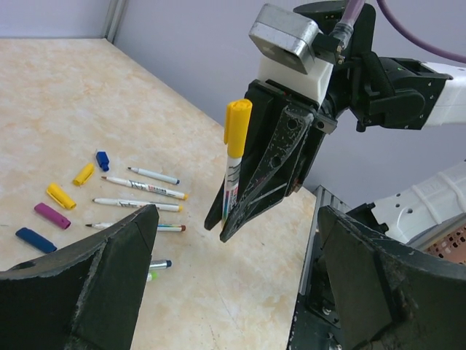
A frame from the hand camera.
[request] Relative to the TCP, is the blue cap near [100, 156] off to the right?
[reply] No
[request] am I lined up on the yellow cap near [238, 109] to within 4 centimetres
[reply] Yes
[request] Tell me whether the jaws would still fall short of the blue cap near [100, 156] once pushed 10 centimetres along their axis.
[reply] Yes
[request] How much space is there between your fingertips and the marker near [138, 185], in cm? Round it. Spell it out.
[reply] Thirty-three centimetres
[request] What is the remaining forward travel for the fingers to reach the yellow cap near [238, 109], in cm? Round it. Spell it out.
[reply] Five centimetres
